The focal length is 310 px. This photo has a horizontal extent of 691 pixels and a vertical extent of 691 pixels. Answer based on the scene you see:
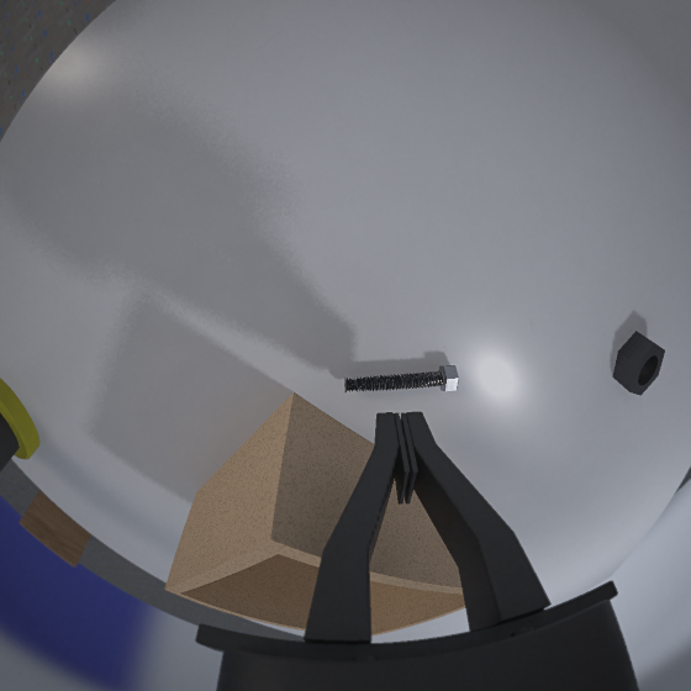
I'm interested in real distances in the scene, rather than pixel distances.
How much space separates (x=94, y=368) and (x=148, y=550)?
0.899ft

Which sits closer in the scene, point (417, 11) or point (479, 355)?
point (417, 11)

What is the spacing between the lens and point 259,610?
0.145 meters

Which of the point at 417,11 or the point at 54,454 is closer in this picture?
the point at 417,11

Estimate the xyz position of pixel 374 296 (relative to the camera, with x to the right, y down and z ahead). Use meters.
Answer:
(0.013, -0.021, 0.133)

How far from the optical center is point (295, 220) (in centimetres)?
11.7

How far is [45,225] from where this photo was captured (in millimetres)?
103

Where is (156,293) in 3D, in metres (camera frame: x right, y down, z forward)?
(-0.091, -0.025, 0.127)

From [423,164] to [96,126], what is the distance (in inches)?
6.20

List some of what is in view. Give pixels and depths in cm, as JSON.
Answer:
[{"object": "bolt", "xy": [436, 378], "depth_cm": 14.4}, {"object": "nut", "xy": [634, 360], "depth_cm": 13.8}, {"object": "bin", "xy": [295, 520], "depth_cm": 9.4}]

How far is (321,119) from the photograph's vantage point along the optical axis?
0.323 feet

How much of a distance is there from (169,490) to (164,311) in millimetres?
153

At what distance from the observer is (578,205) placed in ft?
0.370

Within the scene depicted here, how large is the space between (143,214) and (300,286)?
0.272 ft

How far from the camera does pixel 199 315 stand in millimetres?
134

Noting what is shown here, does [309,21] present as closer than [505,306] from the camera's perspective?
Yes

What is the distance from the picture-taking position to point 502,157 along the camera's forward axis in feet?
0.345

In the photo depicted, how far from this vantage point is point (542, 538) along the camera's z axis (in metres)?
0.275
